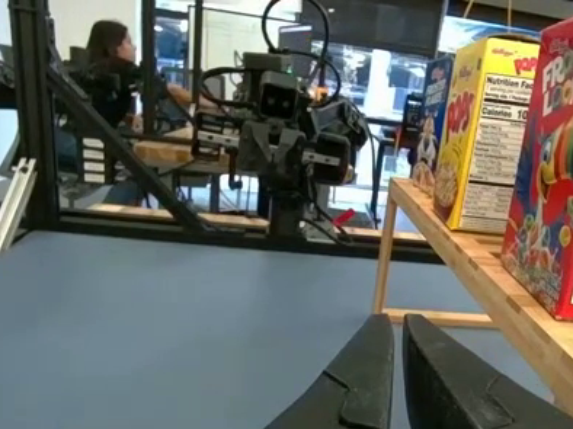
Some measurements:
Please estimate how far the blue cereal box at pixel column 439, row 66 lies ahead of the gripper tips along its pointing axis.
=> 34.5 cm
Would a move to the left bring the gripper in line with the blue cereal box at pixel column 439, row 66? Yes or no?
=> No
